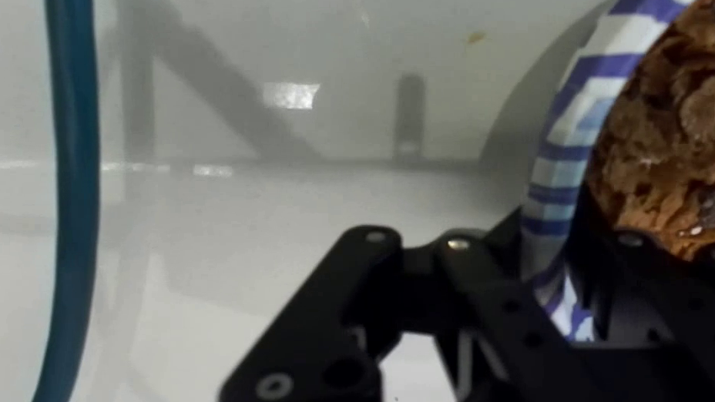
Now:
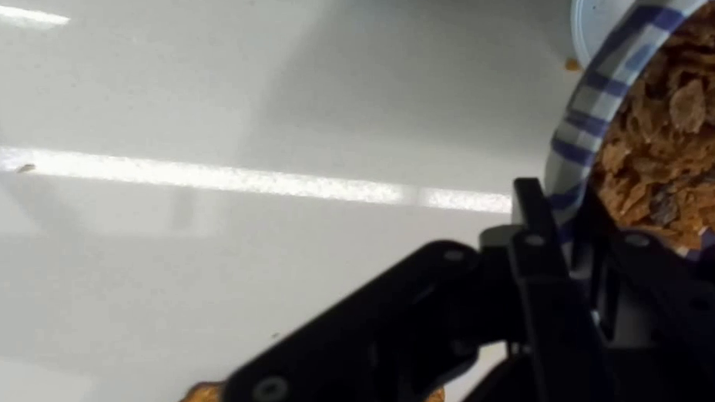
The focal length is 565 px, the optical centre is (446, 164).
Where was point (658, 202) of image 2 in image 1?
moved
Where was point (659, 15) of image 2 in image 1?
moved
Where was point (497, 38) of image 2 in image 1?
out of view
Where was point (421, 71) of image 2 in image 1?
out of view
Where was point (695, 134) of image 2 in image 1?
moved
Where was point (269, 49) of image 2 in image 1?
out of view
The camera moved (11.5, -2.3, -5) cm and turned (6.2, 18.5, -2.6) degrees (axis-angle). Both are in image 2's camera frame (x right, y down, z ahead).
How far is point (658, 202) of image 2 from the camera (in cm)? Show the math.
Match in image 1: it moved, so can't triangulate
Depth by eye ≈ 20.7 cm
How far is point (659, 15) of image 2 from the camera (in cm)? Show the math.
Match in image 1: it moved, so can't triangulate
Depth by eye ≈ 13.8 cm
